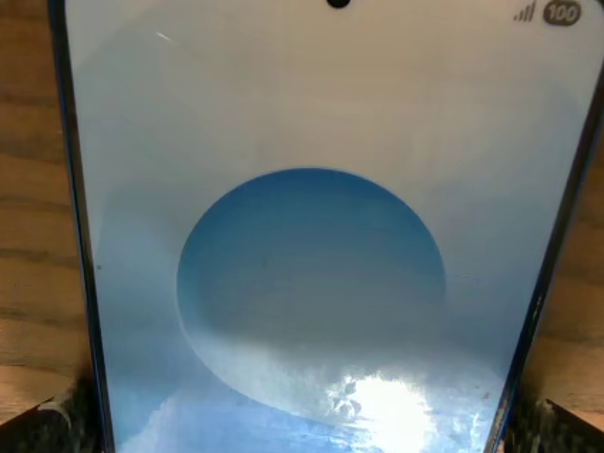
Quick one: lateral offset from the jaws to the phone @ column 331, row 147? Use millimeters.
Right by 4 mm.
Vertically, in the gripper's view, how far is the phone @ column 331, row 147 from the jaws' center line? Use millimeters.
Up by 57 mm.
